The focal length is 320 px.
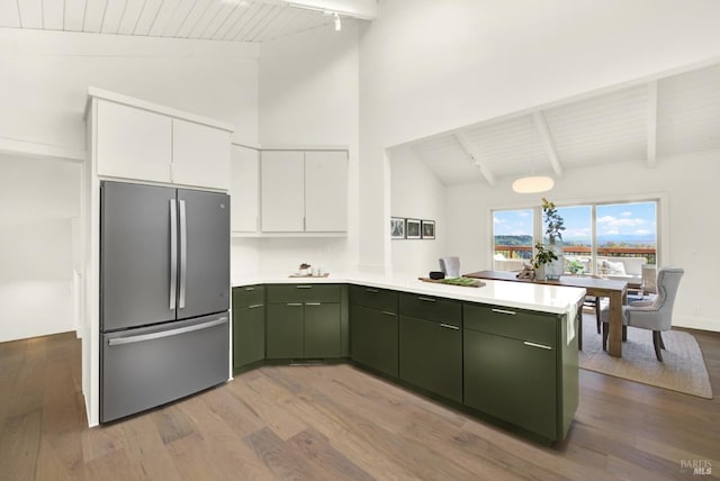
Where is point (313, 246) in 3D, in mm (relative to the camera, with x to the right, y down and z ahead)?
(-580, 77, 3947)

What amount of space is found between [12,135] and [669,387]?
19.4 ft

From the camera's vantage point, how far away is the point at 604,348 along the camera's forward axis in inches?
147

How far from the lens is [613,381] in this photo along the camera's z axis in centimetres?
292

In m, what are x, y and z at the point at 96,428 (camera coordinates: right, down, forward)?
(-1.87, 1.33, 2.25)

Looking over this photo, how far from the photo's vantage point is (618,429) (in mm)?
2172

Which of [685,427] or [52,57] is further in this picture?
[52,57]

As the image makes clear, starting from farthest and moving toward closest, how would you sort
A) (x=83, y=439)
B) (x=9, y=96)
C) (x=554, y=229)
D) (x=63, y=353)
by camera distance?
(x=554, y=229)
(x=63, y=353)
(x=9, y=96)
(x=83, y=439)

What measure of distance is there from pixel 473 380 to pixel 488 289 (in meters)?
0.71

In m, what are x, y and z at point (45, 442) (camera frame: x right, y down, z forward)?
(-2.07, 1.33, 2.09)

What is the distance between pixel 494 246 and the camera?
708cm

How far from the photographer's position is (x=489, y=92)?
2.74 meters

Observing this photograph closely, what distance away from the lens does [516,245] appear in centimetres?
680

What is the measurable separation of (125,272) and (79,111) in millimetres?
1666

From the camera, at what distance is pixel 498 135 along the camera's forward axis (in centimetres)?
550

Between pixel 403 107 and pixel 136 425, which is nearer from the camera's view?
pixel 136 425

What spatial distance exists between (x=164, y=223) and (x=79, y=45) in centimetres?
193

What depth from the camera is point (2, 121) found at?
101 inches

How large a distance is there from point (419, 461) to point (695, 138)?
5769mm

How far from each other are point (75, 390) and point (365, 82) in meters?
4.29

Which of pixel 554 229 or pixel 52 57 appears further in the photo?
pixel 554 229

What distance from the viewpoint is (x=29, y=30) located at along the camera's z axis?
268cm

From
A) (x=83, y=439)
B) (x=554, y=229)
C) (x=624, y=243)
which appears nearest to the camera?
(x=83, y=439)
